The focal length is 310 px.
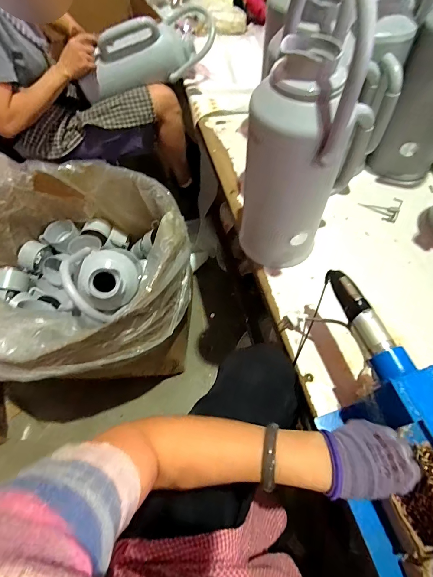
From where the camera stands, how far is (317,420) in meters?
0.517

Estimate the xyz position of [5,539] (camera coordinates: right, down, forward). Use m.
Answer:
(-0.120, 0.143, 0.194)

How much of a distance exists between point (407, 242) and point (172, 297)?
612 mm

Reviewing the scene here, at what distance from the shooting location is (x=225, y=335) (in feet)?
4.315

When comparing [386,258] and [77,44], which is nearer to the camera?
[386,258]

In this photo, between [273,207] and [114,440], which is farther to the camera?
[273,207]

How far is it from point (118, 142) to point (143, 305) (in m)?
0.642

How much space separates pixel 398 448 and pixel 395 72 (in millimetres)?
629

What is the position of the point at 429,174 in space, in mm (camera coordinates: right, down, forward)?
(571, -305, 793)

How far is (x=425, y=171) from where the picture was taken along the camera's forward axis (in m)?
0.769

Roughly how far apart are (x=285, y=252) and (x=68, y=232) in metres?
0.910

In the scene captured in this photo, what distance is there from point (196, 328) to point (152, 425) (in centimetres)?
94.5

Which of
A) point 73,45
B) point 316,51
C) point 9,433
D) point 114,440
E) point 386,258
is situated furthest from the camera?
point 9,433

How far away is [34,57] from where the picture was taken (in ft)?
2.798

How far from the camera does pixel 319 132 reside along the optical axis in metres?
0.405

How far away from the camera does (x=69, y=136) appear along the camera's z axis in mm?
1008

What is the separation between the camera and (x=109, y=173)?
3.329 feet

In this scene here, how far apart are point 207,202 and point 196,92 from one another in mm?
432

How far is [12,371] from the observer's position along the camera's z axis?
75.0 cm

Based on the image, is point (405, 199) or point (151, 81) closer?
point (405, 199)

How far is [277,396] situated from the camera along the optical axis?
512 mm

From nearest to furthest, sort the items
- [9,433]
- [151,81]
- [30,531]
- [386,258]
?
[30,531], [386,258], [151,81], [9,433]

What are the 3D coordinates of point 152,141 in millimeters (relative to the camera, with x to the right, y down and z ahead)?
(-225, -529, 1120)
